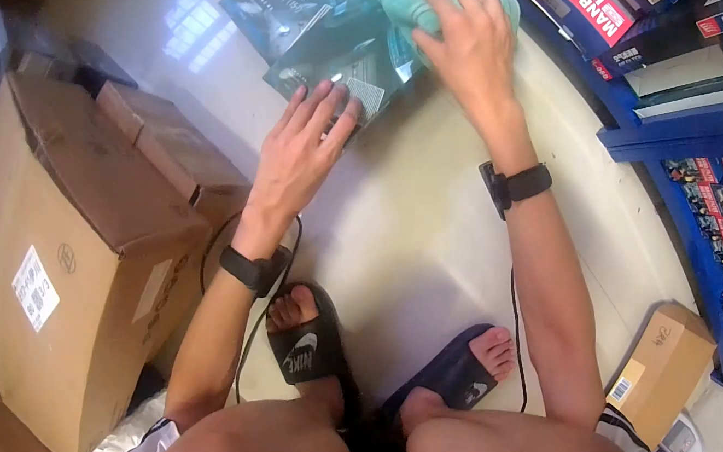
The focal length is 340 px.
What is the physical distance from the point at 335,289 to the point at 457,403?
281mm

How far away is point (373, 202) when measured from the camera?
0.526 meters

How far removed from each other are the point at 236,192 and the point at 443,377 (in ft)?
1.447

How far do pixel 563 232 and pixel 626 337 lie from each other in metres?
0.486

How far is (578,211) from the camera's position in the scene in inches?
20.14

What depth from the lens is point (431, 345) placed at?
1.782 feet

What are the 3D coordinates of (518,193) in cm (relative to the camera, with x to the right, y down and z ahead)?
(14.7, -3.2, 29.3)

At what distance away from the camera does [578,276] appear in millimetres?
276

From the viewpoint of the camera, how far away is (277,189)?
0.352 metres

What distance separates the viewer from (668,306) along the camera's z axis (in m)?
0.478

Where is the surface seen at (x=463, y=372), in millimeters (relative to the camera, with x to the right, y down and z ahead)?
(166, 244, 505)

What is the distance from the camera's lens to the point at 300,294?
50.9 cm

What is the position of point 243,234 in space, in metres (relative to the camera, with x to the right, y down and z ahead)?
(-0.131, 0.009, 0.358)

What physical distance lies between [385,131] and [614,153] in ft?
1.342

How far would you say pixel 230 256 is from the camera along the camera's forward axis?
35.8cm

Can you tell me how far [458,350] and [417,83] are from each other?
1.468 feet

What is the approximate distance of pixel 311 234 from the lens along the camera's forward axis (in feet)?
1.763
